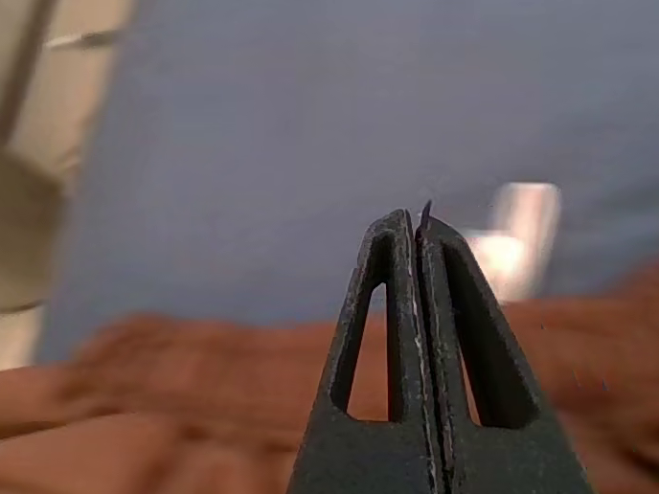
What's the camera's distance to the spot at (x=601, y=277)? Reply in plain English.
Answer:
Approximately 23 centimeters.
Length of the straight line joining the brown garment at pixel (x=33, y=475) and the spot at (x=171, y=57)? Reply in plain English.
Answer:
About 23 centimeters apart.
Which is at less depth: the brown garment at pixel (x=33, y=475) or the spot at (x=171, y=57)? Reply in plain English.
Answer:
The brown garment at pixel (x=33, y=475), by the look of it.
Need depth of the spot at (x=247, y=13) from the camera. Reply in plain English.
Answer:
Roughly 35 centimeters.
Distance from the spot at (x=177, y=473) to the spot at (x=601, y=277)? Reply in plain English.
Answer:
Close to 16 centimeters.
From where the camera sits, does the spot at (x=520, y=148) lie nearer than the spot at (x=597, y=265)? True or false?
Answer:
False.
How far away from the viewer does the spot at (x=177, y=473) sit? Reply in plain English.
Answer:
It's roughly 21 centimeters from the lens.
